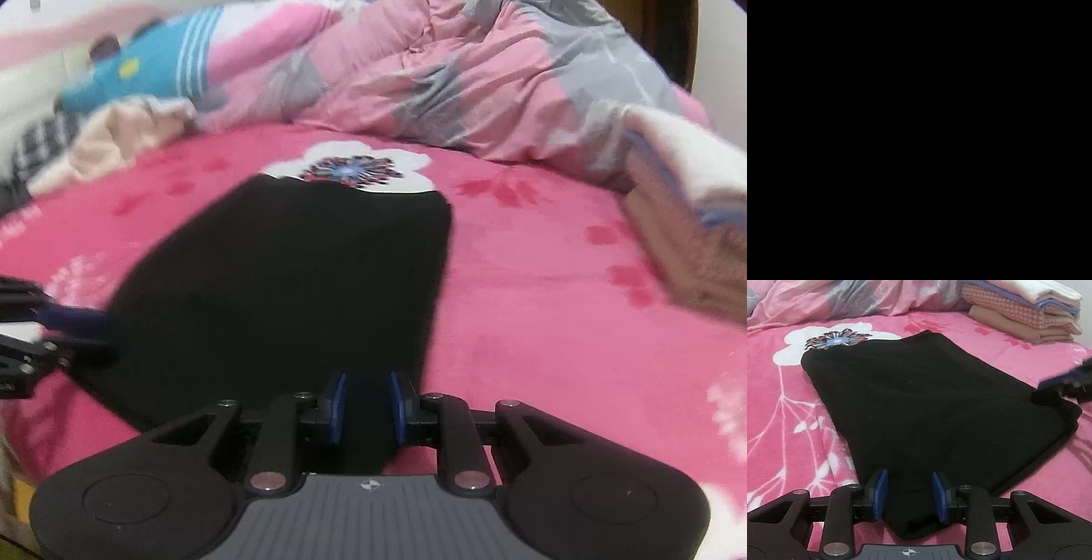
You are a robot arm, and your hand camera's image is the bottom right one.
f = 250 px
I need the actual distance from the black garment at 925,406 to the spot at pixel 889,555, not the on-screen one. (in centimeters) A rough figure will do.
Answer:
My estimate is 16 cm.
Tell me how far into the scene the black garment at 925,406 sits, measured from the camera. (in centimeters) A rough figure will do.
Answer:
22 cm from the camera.
Is it the case that the spot at pixel 1023,416 is closer to the camera than the spot at pixel 754,333? Answer yes or no.
Answer:
Yes
Which of the spot at pixel 912,415 and the spot at pixel 1061,501 is the camera farther from?
Answer:
The more distant is the spot at pixel 912,415.
What is the Euclidean distance between the spot at pixel 1061,501 and the spot at pixel 912,415? (in centimeters) A rough figure will do.
Answer:
They're about 14 cm apart.
please estimate depth for the spot at pixel 889,555
(in centimeters) A rough figure will do.
Answer:
It's roughly 6 cm from the lens.
how far the spot at pixel 1032,394 from the spot at pixel 1023,416
(in centimeters) A rough figure will do.
Answer:
5 cm
Say whether the spot at pixel 1032,394 sits closer to the lens than the spot at pixel 848,496 does. Answer yes or no.
Answer:
No
